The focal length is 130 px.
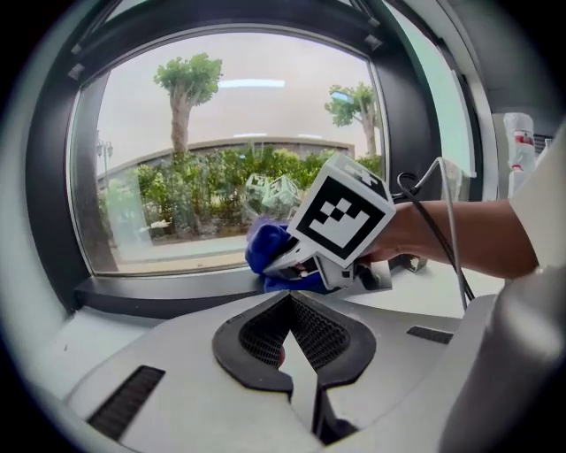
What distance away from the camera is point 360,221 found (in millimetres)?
87

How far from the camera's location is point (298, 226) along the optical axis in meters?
0.10

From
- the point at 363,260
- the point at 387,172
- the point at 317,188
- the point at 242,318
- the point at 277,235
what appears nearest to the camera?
the point at 242,318

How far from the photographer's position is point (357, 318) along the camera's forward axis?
60mm

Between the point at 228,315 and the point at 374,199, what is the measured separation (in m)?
0.12

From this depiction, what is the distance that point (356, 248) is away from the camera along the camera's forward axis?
3.74 inches

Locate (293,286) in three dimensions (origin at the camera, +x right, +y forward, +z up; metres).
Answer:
(0.011, 0.191, -0.094)

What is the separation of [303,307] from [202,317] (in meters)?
0.07

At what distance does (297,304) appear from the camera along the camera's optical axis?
90mm

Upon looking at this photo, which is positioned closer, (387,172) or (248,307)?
(248,307)

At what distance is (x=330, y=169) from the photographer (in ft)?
0.27

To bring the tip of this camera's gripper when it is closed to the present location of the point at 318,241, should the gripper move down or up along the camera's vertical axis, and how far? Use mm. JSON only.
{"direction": "up", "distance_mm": 40}

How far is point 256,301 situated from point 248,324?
0.03m

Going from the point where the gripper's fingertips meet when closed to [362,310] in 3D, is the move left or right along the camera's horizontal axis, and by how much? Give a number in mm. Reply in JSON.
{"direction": "right", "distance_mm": 39}

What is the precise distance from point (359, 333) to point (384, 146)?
16.44 inches

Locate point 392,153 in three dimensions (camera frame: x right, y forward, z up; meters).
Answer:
(0.275, 0.266, 0.185)

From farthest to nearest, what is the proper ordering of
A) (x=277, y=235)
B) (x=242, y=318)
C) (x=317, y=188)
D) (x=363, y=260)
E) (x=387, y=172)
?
(x=387, y=172)
(x=277, y=235)
(x=363, y=260)
(x=317, y=188)
(x=242, y=318)

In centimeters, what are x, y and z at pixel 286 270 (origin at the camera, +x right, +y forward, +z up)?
(0.0, 16.5, -5.9)

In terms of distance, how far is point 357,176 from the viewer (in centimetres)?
8.7

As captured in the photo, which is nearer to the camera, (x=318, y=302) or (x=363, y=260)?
(x=318, y=302)

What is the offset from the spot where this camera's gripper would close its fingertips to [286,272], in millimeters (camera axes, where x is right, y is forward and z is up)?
(-7, 58, -10)

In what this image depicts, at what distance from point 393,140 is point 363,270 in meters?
0.35

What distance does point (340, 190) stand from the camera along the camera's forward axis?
3.30 inches

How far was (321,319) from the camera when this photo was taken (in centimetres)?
6.7

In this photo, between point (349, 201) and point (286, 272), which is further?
point (286, 272)

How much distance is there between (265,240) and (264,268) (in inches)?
1.88

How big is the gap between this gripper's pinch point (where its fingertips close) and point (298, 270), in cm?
4.9
